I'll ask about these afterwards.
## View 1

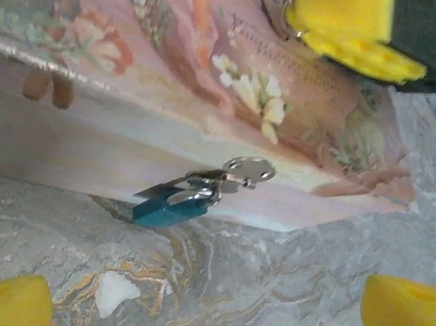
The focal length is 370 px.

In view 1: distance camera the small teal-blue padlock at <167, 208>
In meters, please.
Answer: 0.151 metres
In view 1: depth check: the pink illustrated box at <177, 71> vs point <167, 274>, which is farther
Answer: point <167, 274>
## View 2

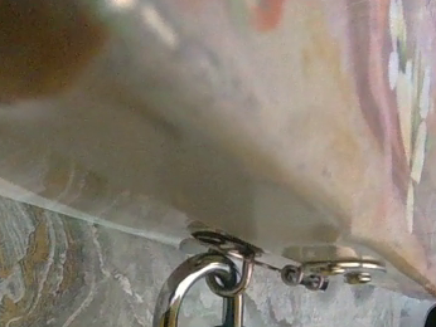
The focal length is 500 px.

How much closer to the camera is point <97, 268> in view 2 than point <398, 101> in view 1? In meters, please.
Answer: 0.340 metres
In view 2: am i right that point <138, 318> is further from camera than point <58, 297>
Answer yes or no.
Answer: yes
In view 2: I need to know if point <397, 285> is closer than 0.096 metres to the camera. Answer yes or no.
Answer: no
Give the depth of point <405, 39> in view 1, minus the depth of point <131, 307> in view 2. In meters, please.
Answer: -0.022 metres
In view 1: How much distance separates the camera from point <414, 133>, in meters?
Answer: 0.492 metres
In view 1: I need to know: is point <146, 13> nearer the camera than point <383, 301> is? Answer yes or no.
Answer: no
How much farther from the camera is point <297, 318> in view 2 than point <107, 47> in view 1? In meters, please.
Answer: 0.183 metres
